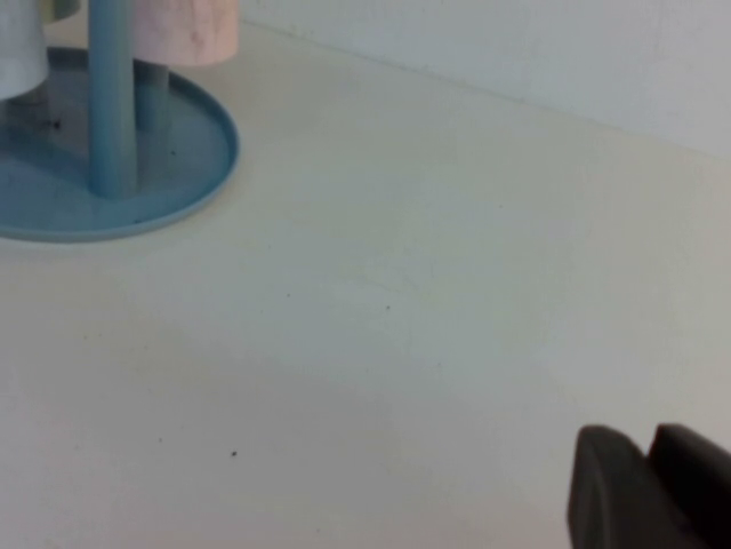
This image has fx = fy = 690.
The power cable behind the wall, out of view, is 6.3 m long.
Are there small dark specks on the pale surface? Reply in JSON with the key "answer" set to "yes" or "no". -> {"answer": "yes"}
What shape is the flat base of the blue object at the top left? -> The base is round, like a disc.
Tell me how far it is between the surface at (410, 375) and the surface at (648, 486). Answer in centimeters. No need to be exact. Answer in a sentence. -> Going straight from the surface at (410, 375) to the surface at (648, 486) covers 24 centimetres.
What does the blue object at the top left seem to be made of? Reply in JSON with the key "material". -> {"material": "plastic"}
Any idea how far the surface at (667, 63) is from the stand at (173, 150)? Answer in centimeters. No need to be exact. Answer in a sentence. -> The distance separating the surface at (667, 63) and the stand at (173, 150) is roughly 39 centimetres.
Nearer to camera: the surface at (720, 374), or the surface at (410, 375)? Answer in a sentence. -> Looking at the surface at (720, 374) and the surface at (410, 375), what sits nearer the lens is the surface at (410, 375).
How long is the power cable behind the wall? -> The power cable is 6.3 m long.
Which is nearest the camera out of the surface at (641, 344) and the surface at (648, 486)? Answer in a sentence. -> From the camera's viewpoint, the closer of the surface at (641, 344) and the surface at (648, 486) is the surface at (648, 486).
